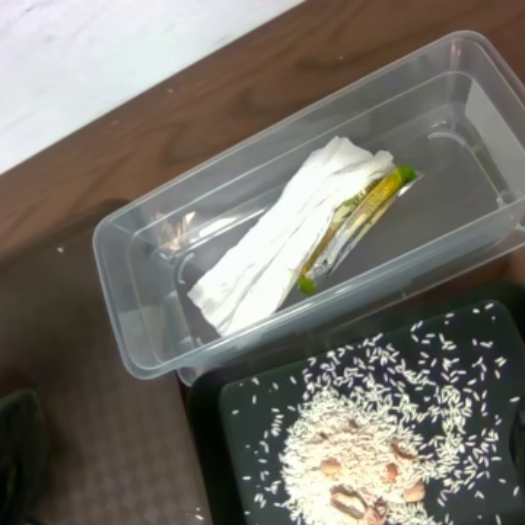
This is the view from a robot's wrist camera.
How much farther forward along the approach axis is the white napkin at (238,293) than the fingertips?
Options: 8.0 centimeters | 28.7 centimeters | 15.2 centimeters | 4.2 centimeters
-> 28.7 centimeters
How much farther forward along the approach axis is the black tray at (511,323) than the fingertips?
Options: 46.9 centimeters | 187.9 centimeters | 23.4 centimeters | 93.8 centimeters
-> 23.4 centimeters
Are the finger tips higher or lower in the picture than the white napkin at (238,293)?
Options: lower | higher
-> lower
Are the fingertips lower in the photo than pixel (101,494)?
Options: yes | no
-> no
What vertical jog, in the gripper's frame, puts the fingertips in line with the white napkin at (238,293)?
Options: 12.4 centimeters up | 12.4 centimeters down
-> 12.4 centimeters down
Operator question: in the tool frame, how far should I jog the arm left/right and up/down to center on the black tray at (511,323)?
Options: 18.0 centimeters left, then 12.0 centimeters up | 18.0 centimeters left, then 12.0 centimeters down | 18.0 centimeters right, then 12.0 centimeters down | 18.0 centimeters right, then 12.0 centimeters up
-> 18.0 centimeters right, then 12.0 centimeters down
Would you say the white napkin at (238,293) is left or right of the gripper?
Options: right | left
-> left
